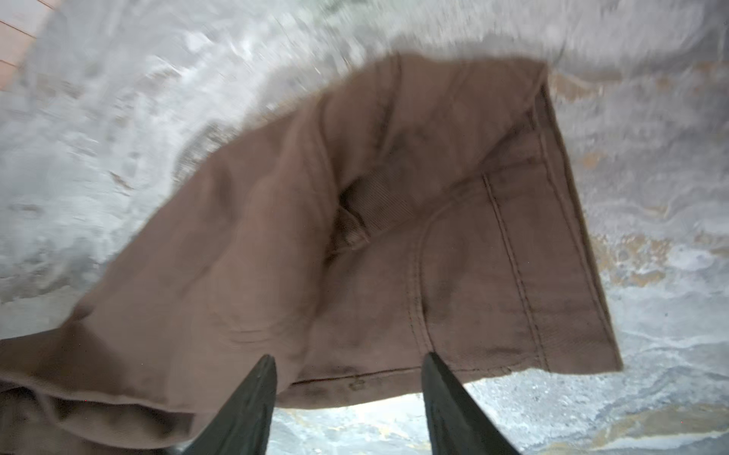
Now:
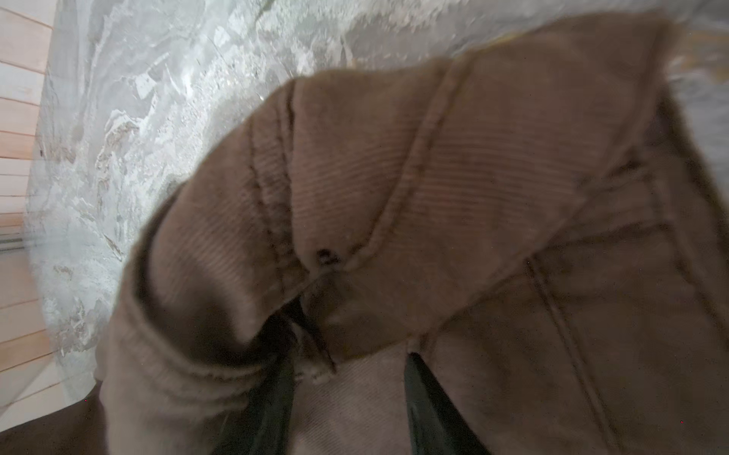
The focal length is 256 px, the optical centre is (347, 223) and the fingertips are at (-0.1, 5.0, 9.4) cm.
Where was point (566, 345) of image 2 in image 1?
[499, 222]
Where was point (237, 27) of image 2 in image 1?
[304, 17]
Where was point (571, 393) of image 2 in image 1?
[499, 248]
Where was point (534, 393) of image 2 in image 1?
[480, 252]
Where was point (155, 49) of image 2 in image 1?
[217, 16]
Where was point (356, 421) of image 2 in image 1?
[366, 294]
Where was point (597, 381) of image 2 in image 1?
[511, 239]
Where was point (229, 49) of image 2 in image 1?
[293, 31]
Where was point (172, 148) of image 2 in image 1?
[219, 97]
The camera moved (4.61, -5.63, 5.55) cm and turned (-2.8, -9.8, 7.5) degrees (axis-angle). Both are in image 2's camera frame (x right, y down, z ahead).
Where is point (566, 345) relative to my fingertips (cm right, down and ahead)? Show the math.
Same point in image 1: (499, 222)
Lens distortion: small
Corrected for the turn = (499, 222) rotated by (2.8, 9.8, -7.5) degrees = (564, 183)
Disparity in y = 183 - 345 = -162 px
Pixels from centre = 183 - 223 = -40 px
Depth = (focal length * move down - pixels from centre * move ahead) / disparity = (256 * (-5.63) - (-40) * 5.55) / (-162) = (-1441.28 - (-222)) / (-162) = -1219.28 / (-162) = 7.5 cm
Right of the camera ~ 6.5 cm
Down from the camera ~ 3.4 cm
From the fingertips = (right, down, depth) - fingertips = (6.5, 3.4, 7.5) - (-0.1, 5.0, 9.4) = (6.6, -1.6, -1.9) cm
Would closing now pinch that exact spot? no
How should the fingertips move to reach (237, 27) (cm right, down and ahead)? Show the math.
Same point in image 1: (304, 17)
Lens distortion: small
Corrected for the turn = (304, 17) rotated by (2.8, 9.8, -7.5) degrees = (320, 5)
Disparity in x = 320 - 237 = 83 px
Pixels from centre = 320 - 347 = -27 px
Depth = (focal length * move right - pixels from centre * move ahead) / disparity = (256 * 4.61 - (-27) * 5.55) / 83 = (1180.16 - (-149.85)) / 83 = 1330.01 / 83 = 16.0 cm
Right of the camera ~ -6.9 cm
Down from the camera ~ -11.6 cm
From the fingertips = (right, down, depth) - fingertips = (-6.9, -11.6, 16.0) - (-0.1, 5.0, 9.4) = (-6.8, -16.6, 6.6) cm
Would closing now pinch that exact spot? no
